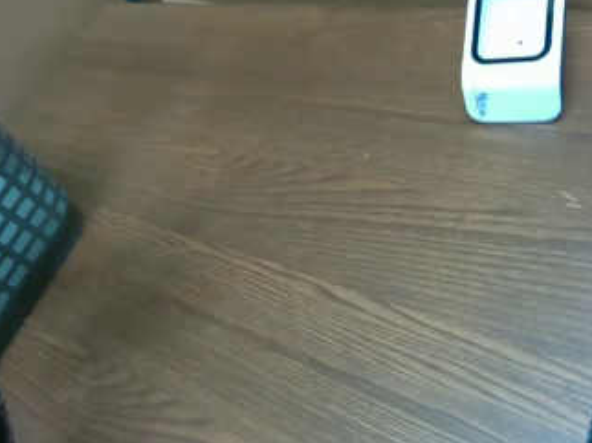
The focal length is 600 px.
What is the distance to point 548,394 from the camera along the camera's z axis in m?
0.453

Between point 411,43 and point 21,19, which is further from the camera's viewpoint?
point 21,19

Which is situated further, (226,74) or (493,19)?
(226,74)

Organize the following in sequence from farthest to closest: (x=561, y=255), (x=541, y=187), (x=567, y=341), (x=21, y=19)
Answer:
(x=21, y=19)
(x=541, y=187)
(x=561, y=255)
(x=567, y=341)

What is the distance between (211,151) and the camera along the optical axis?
76.1 centimetres

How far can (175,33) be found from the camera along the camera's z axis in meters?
0.946

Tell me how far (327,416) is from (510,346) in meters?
0.165

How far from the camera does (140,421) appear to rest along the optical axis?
59.4 centimetres

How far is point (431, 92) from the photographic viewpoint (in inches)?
25.84

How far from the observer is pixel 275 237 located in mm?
642

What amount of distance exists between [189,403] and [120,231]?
0.873 feet

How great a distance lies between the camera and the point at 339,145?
67.2cm

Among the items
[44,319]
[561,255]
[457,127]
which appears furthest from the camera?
[44,319]

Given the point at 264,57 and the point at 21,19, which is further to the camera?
the point at 21,19

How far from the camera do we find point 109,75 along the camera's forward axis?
0.962 m

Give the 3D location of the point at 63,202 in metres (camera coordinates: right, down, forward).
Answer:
(-0.288, -0.024, 0.736)

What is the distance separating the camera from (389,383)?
50.9cm

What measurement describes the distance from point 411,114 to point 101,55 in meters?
0.606

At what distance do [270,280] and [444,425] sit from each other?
8.91 inches

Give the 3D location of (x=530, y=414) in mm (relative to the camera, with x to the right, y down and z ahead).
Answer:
(177, 146, 452)

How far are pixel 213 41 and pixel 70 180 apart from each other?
294mm

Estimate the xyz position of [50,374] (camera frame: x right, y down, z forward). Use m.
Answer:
(-0.278, 0.173, 0.677)

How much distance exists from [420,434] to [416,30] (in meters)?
0.473
